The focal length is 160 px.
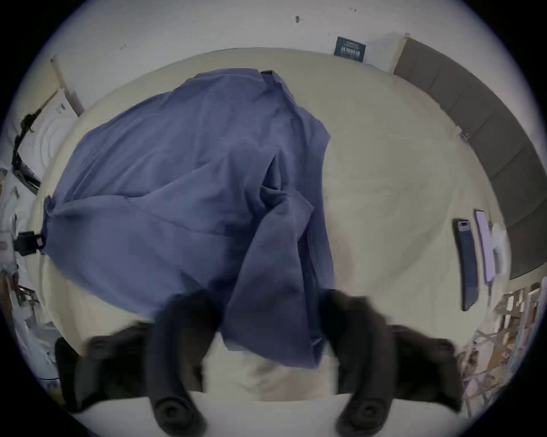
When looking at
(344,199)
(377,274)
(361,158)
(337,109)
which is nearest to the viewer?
(377,274)

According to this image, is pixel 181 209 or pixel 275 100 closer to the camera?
pixel 181 209

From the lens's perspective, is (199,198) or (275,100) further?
(275,100)

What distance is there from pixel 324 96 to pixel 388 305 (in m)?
0.316

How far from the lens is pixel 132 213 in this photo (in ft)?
0.438

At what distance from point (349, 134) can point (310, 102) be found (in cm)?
8.9

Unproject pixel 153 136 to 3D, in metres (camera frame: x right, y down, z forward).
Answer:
(-0.174, -0.120, 0.173)

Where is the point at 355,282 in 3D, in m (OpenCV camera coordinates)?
(0.070, 0.054, 0.119)

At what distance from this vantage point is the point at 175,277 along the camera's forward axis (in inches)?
4.70

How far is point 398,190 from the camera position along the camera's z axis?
0.155 metres

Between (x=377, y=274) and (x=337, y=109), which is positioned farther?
(x=337, y=109)

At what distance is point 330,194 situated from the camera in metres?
0.148

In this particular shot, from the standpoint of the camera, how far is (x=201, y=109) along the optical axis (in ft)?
0.590

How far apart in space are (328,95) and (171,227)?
12.45 inches

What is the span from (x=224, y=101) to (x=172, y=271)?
0.220 meters

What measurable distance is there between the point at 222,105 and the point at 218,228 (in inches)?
6.78

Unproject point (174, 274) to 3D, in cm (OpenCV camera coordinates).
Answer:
(-8.7, 4.9, 12.0)

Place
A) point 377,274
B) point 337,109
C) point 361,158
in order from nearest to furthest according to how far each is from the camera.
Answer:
point 377,274 → point 361,158 → point 337,109

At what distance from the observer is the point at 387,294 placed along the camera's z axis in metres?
0.114

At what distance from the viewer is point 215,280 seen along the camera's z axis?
0.119 metres

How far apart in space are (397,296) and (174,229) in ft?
0.720

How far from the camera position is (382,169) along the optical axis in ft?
0.540

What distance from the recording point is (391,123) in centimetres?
20.9
